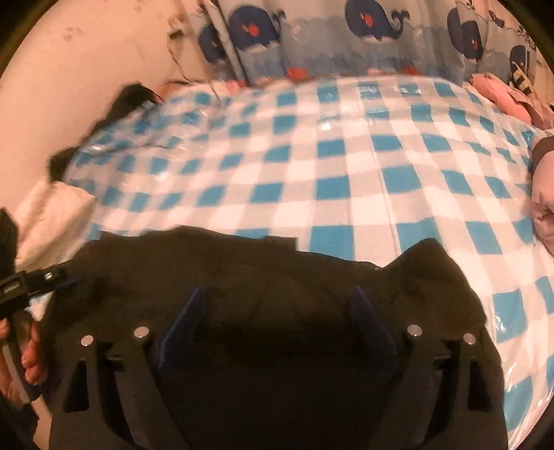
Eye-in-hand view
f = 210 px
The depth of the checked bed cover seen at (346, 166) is 347 millimetres.
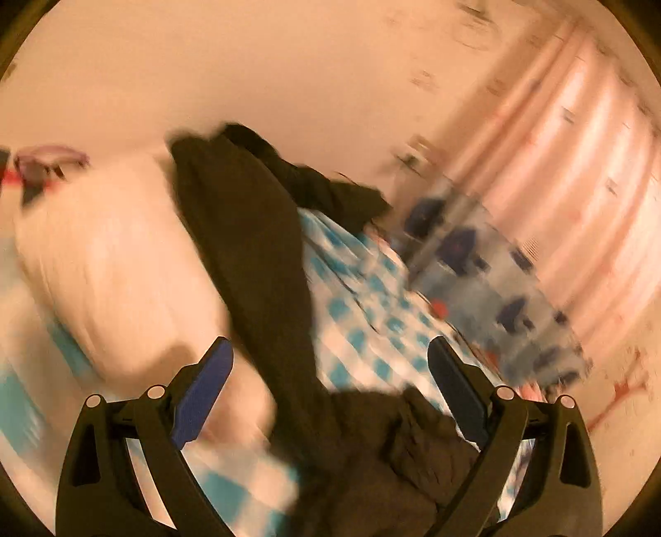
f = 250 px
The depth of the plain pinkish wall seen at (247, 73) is 334 millimetres.
